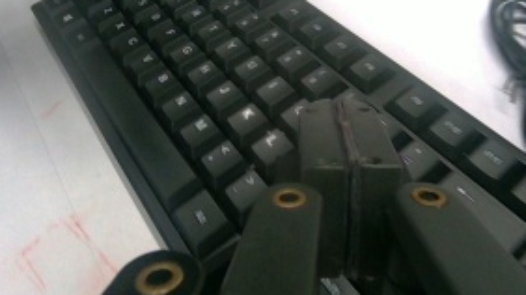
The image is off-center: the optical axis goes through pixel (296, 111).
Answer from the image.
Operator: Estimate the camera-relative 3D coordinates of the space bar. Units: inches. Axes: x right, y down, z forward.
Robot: (-2.0, 1.1, 6.5)
